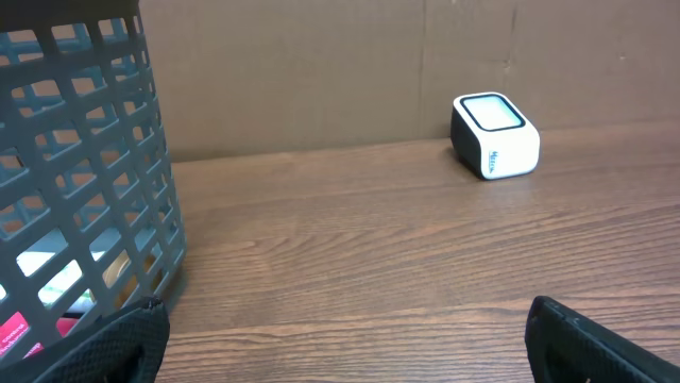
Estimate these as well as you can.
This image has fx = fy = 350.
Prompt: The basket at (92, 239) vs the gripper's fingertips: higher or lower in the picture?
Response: higher

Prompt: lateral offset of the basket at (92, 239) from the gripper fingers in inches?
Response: left by 6

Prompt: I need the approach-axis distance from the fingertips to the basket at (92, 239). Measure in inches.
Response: 4

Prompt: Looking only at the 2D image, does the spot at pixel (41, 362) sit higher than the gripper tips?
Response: no

